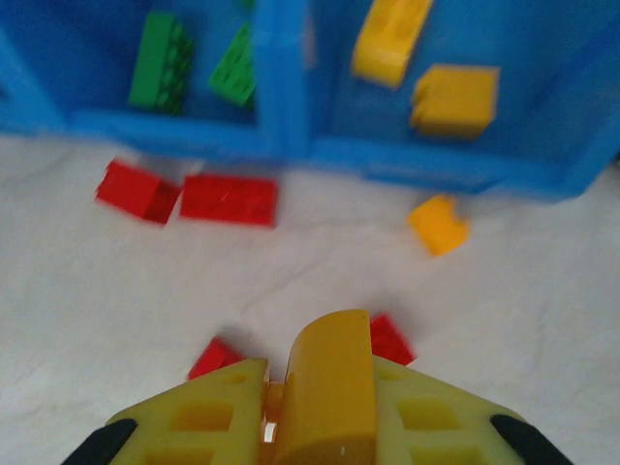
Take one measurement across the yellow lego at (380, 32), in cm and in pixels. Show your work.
Physical size ~ 3.3 cm
Edges: (363, 26), (414, 45)
Apparent size = sqrt((414 - 363)**2 + (45 - 26)**2) = 54 px
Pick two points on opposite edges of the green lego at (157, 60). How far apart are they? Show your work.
Physical size ~ 3.5 cm
Edges: (138, 57), (189, 67)
Apparent size = sqrt((189 - 138)**2 + (67 - 57)**2) = 52 px
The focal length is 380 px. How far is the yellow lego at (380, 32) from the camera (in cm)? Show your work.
Depth = focal length * physical size / apparent size = 380 * 3.3 / 54 = 23.2 cm
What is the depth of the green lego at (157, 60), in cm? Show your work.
Depth = focal length * physical size / apparent size = 380 * 3.5 / 52 = 25.6 cm
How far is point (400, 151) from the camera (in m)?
0.204
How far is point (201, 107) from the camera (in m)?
0.280
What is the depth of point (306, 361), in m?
0.075
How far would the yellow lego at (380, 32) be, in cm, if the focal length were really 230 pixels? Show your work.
Depth = focal length * physical size / apparent size = 230 * 3.3 / 54 = 14.1 cm
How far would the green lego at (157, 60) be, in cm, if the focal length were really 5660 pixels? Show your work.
Depth = focal length * physical size / apparent size = 5660 * 3.5 / 52 = 381.0 cm
